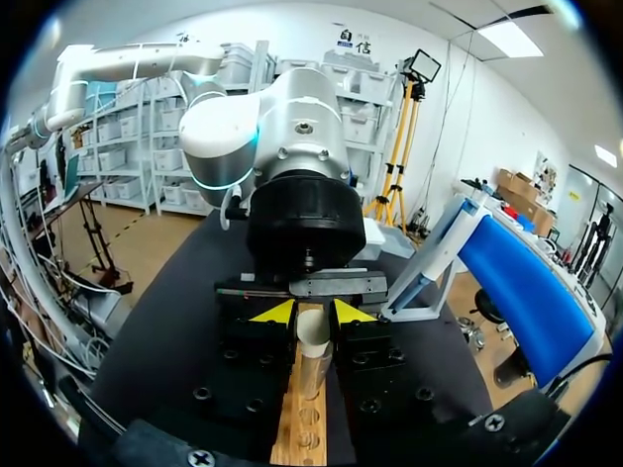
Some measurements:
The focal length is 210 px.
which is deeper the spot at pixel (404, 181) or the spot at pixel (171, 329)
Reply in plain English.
Between the spot at pixel (171, 329) and the spot at pixel (404, 181), the one that lies farther from the camera is the spot at pixel (404, 181).
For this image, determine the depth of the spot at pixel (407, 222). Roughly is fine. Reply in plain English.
The distance from the camera to the spot at pixel (407, 222) is 254 centimetres.
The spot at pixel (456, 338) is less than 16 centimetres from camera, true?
No.
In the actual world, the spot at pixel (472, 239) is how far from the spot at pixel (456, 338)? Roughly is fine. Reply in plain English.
The real-world distance between the spot at pixel (472, 239) and the spot at pixel (456, 338) is approximately 26 centimetres.
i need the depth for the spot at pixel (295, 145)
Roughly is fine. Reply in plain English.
The camera is separated from the spot at pixel (295, 145) by 16 centimetres.
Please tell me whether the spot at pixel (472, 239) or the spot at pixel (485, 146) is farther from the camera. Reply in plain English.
Of the spot at pixel (472, 239) and the spot at pixel (485, 146), the more distant from the viewpoint is the spot at pixel (485, 146).
